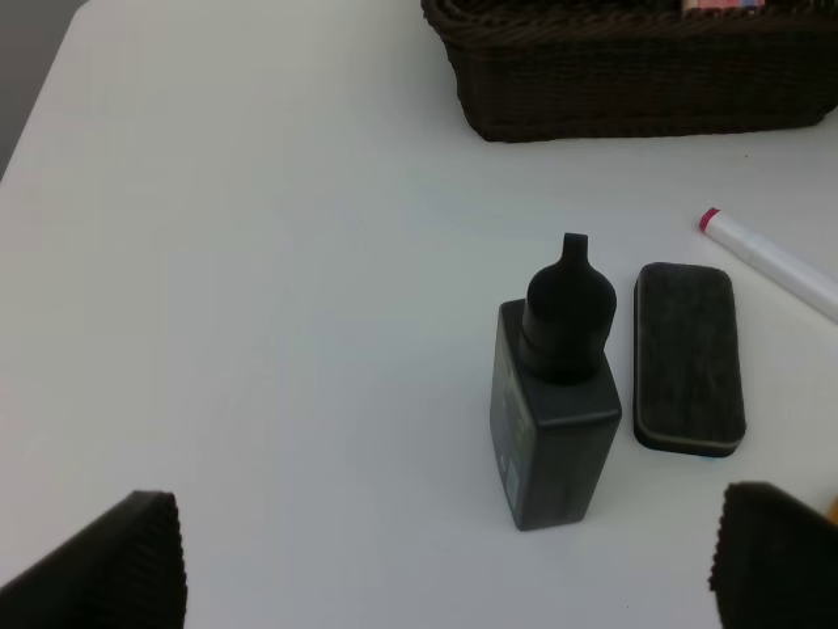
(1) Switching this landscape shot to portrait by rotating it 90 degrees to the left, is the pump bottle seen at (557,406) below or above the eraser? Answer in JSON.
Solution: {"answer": "below"}
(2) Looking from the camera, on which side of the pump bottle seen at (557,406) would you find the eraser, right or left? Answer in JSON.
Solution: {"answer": "right"}
